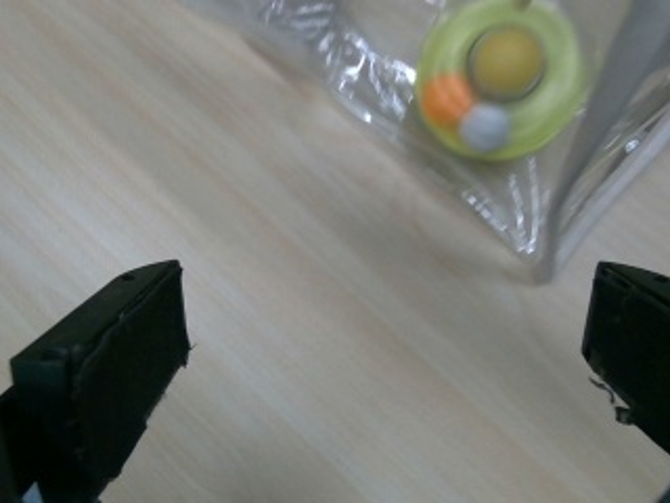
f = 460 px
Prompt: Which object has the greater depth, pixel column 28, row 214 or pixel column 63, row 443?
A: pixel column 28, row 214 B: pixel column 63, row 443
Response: A

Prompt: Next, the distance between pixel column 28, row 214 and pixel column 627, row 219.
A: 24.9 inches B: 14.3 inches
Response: B

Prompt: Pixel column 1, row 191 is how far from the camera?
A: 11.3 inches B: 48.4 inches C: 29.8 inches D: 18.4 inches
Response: A

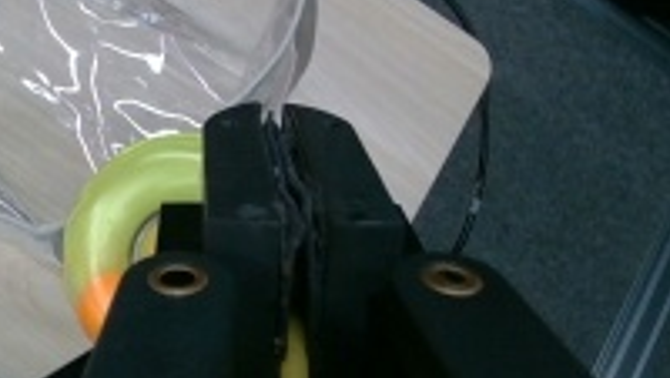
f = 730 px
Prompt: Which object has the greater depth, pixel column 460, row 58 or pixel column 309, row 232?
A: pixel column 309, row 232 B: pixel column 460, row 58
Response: B

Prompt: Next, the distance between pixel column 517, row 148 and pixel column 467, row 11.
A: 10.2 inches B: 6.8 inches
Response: A

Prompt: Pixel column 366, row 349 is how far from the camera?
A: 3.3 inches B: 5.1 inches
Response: A

